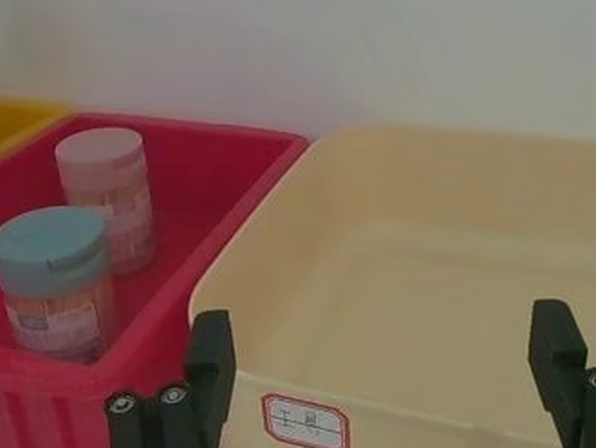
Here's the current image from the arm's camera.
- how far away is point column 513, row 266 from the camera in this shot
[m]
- About 0.440 m.
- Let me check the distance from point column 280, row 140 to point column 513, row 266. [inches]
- About 6.6 in.
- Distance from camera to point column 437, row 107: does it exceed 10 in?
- Yes.
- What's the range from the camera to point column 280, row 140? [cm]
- About 44.6 cm.
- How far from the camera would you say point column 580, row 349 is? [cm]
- About 15.5 cm.
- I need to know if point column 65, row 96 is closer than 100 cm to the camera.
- Yes.
